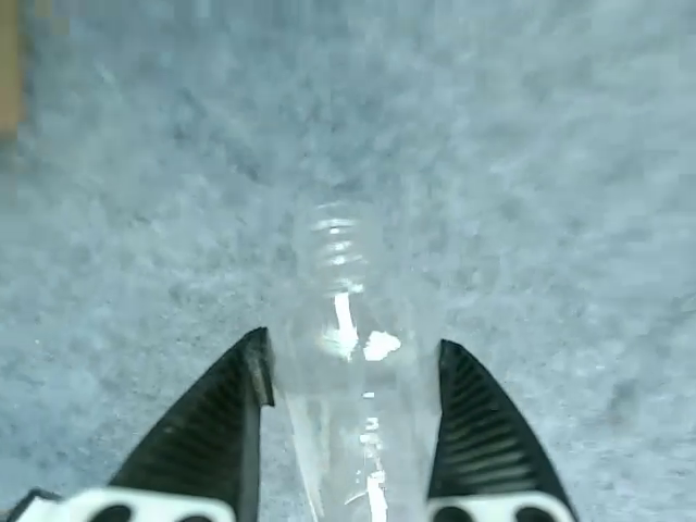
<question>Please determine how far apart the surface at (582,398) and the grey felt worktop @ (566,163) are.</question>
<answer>It comes to 4 inches.</answer>
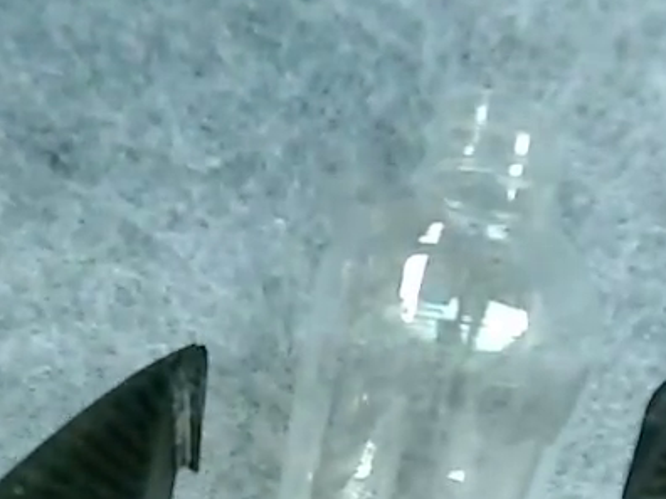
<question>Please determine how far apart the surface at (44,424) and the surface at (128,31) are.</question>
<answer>It comes to 3 inches.</answer>
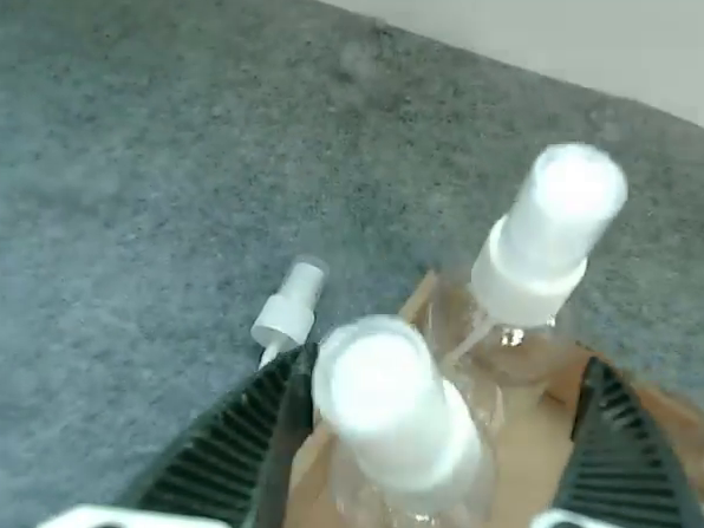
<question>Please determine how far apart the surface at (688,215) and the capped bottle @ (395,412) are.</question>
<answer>It comes to 10 inches.</answer>
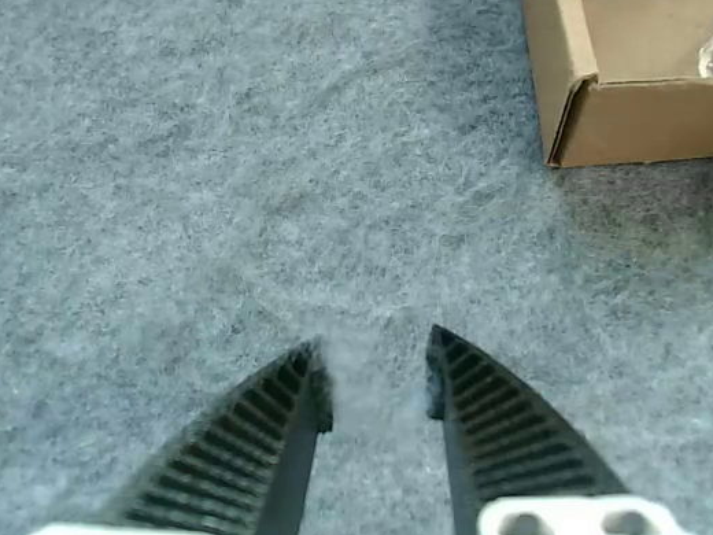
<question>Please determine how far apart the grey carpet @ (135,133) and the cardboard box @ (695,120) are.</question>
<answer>It comes to 6 inches.</answer>
